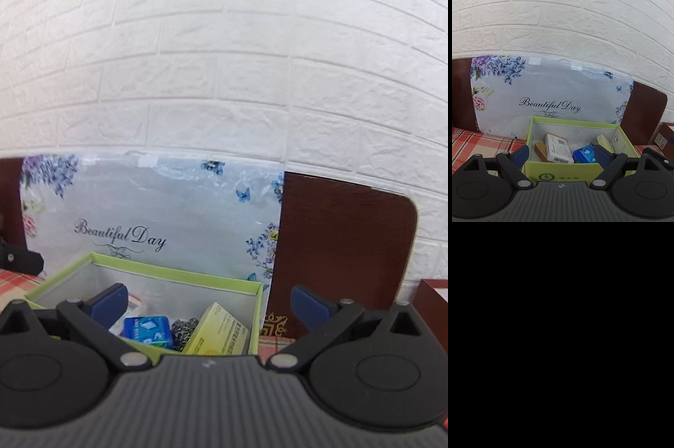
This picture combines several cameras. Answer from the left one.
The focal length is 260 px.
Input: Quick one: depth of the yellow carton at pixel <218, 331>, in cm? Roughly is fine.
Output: 31 cm.
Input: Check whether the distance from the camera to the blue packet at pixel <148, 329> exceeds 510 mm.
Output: No.
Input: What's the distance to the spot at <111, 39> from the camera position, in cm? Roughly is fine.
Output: 32 cm.
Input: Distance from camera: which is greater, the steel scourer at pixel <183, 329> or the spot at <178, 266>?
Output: The spot at <178, 266>.
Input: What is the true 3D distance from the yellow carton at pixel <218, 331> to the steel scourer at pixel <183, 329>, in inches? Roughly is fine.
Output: 2 in.
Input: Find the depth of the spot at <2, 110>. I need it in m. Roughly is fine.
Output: 0.39 m.
